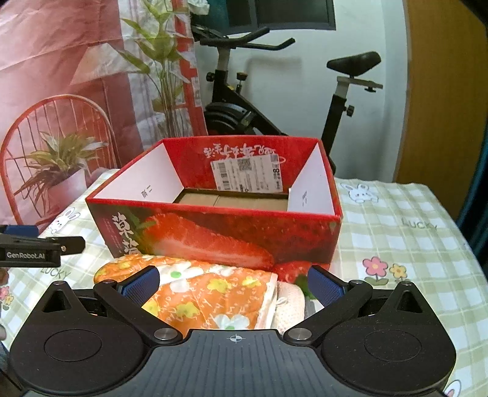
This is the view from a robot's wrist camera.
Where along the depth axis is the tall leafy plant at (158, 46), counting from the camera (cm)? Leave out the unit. 68.8
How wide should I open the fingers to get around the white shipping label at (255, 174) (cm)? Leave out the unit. 6.9
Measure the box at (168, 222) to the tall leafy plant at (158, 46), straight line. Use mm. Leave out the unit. 843
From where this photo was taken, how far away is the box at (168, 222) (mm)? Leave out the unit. 236
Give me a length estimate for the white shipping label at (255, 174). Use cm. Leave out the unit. 13.1
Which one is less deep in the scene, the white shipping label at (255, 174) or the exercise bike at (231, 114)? white shipping label
